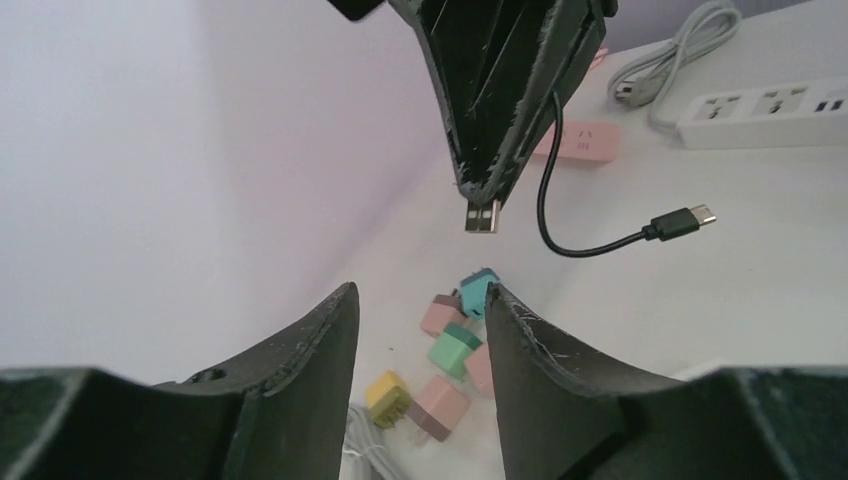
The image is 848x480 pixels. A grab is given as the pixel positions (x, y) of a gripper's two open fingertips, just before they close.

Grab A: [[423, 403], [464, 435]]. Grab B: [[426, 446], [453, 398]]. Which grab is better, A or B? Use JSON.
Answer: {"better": "A", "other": "finger_hits_object"}

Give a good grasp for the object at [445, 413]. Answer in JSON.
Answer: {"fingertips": [[422, 442], [468, 382]]}

